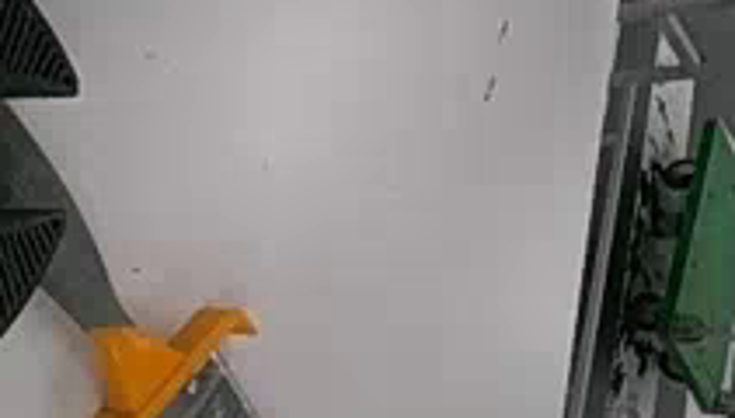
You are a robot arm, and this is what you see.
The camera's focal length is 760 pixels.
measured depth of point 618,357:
2437mm
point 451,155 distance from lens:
365mm
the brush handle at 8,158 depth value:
191mm
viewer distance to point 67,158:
216mm
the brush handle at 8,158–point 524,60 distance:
296mm
